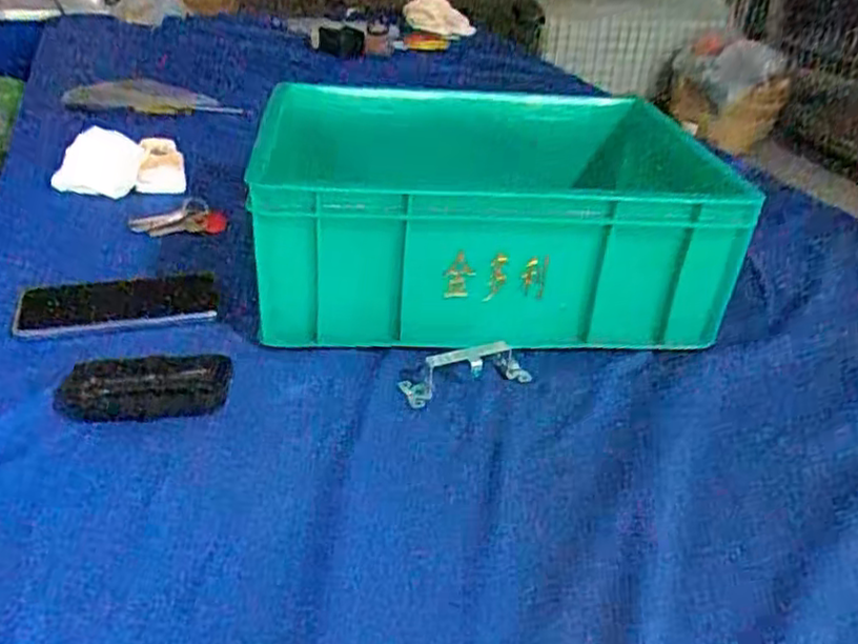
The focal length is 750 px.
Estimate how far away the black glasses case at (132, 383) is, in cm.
55.2
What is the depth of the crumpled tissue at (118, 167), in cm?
87.7
